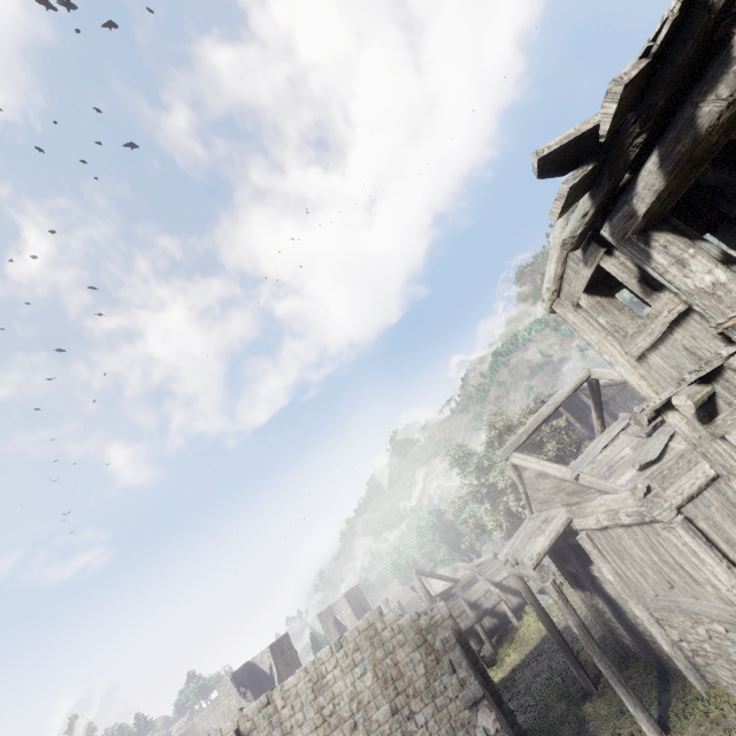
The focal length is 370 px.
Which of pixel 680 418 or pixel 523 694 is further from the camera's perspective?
pixel 523 694

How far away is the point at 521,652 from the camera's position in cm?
2169

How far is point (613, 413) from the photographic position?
110 ft

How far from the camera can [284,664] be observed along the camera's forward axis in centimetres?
4012

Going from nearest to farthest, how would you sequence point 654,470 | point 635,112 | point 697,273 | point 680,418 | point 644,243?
point 635,112 < point 697,273 < point 644,243 < point 680,418 < point 654,470

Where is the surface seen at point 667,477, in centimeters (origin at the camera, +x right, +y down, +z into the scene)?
(737, 270, 905)

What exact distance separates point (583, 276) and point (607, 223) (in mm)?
1164

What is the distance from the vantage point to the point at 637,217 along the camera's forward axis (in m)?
4.59

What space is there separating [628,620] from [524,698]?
345 inches

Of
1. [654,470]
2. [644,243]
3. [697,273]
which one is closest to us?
[697,273]

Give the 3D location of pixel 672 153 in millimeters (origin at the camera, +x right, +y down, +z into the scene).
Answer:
(3229, -2277, 3906)

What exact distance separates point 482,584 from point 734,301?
97.1 ft

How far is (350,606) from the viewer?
57969 mm

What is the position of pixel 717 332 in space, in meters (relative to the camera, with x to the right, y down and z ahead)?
(4.26, -0.43, 4.50)

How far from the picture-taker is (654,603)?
10.9m

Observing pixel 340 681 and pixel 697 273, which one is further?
pixel 340 681

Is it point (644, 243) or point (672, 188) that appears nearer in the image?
point (672, 188)

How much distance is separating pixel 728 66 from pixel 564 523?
13.2 m

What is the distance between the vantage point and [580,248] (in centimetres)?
591

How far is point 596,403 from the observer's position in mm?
15523

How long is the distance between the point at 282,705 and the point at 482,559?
24.7m

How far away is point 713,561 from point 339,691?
47.3 feet

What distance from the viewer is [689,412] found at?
525 cm
